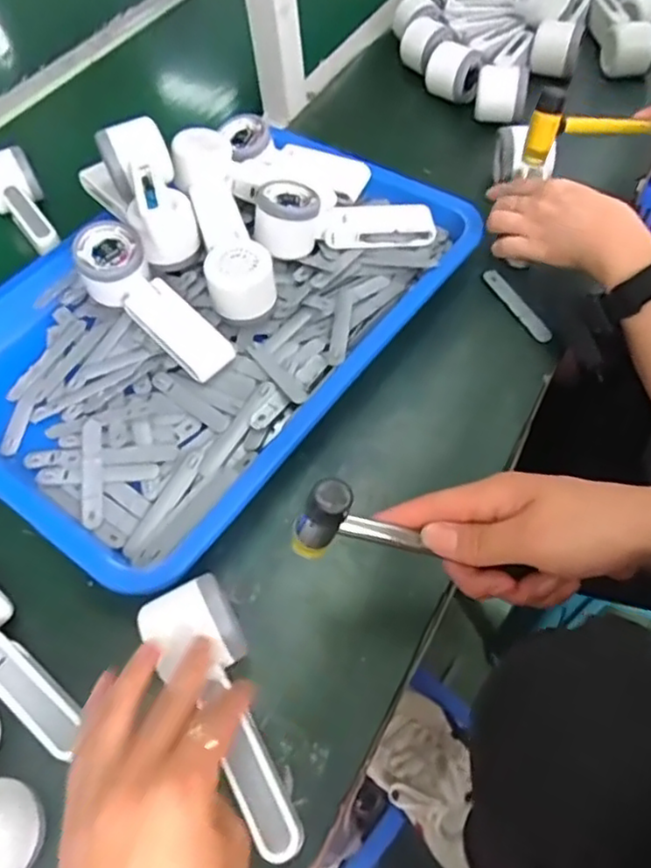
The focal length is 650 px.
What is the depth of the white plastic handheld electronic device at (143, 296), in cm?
56.7
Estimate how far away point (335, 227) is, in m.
0.584
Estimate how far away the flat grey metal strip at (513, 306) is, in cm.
59.2
